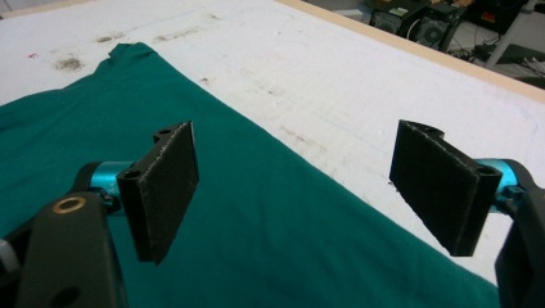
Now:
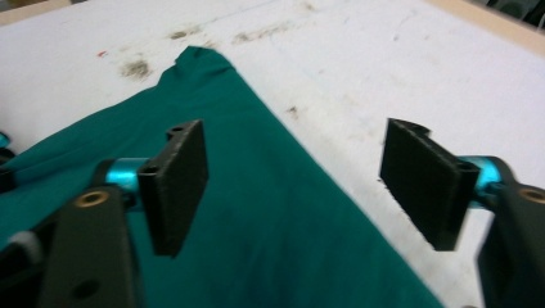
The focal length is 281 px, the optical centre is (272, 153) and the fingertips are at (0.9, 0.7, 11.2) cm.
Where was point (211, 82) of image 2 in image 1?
[143, 66]
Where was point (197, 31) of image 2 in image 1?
[121, 36]
